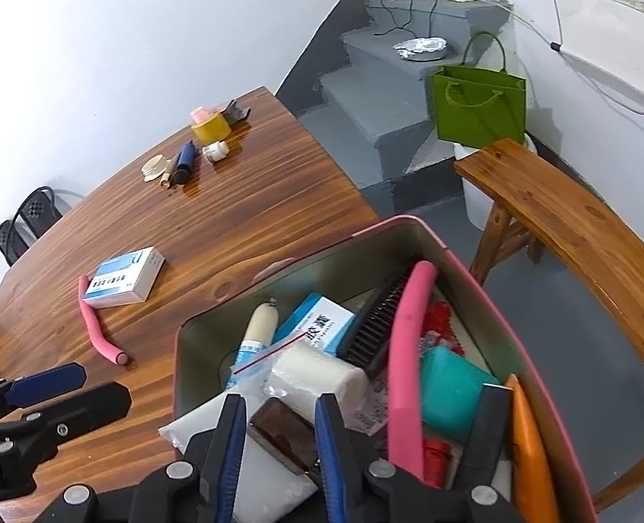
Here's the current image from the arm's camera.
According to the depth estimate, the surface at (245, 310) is 22.9 cm from the camera.
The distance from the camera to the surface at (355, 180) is 129.5 cm.
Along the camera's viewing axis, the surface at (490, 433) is 13.3 cm out.
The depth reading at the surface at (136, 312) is 34.0 cm.
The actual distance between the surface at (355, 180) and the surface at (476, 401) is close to 120.3 cm.
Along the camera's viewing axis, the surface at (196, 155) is 58.4 cm out.
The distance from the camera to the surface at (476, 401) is 15.4 cm.
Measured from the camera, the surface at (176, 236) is 41.3 cm away.
